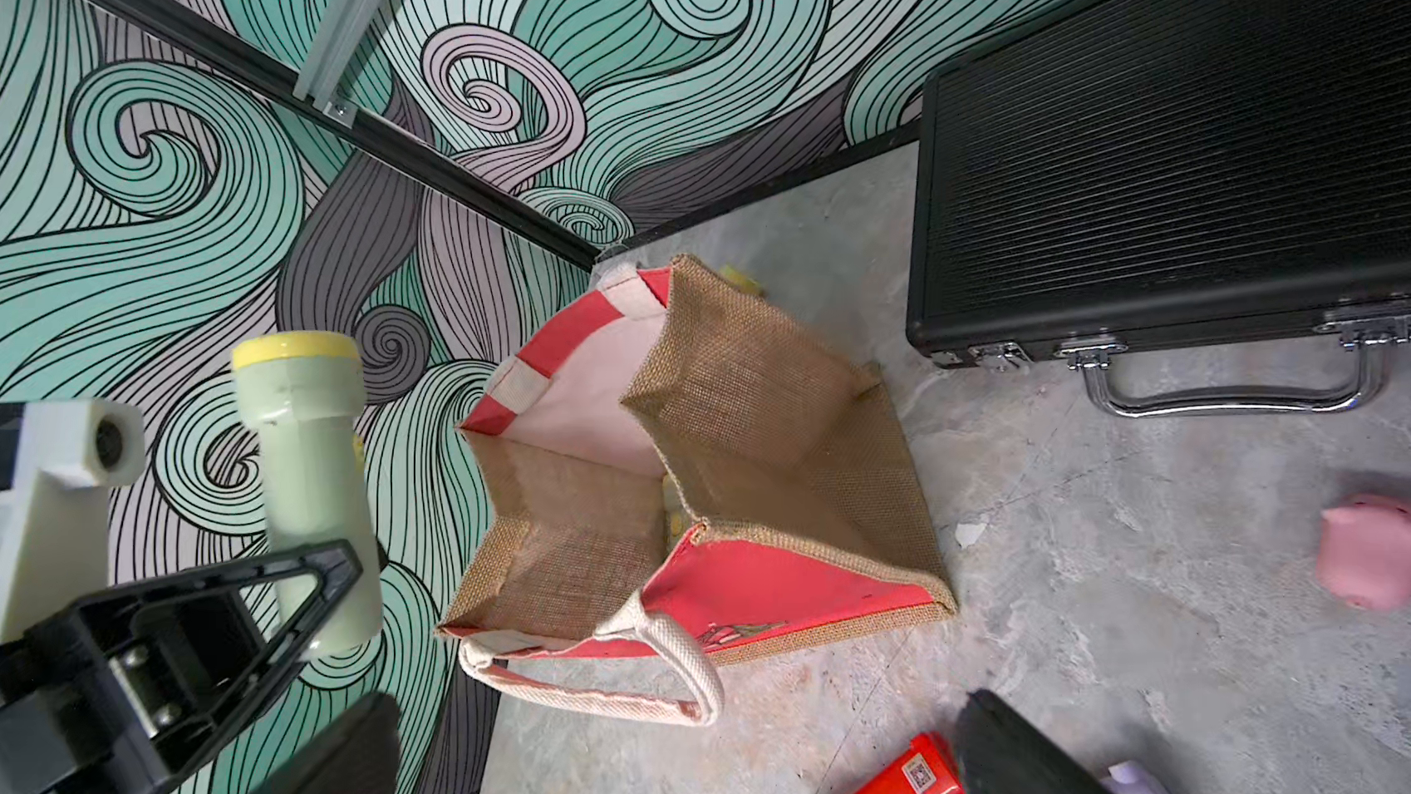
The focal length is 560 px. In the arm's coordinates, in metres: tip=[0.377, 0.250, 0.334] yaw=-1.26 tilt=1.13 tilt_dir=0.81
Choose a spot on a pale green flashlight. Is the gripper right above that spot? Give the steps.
Pale green flashlight: pixel (306, 465)
Spot straight below the gripper: (1105, 710)
Offset right in the picture ~ -0.181 m
Offset up in the picture ~ 0.082 m
Picture right, in the arm's axes = (cos(yaw), sin(yaw)) = (cos(-1.26), sin(-1.26)) = (0.306, -0.952)
Picture up, in the arm's axes = (-sin(yaw), cos(yaw)) = (0.952, 0.306)
Move = offset right * picture right + offset up * picture up = -0.181 * (0.306, -0.952) + 0.082 * (0.952, 0.306) = (0.023, 0.197) m
New position = tip + move = (0.377, 0.250) + (0.023, 0.197) = (0.400, 0.447) m
Distance to move = sqrt(0.023**2 + 0.197**2) = 0.198 m
Lined up (within 0.02 m)? 0.198 >= 0.02, so no
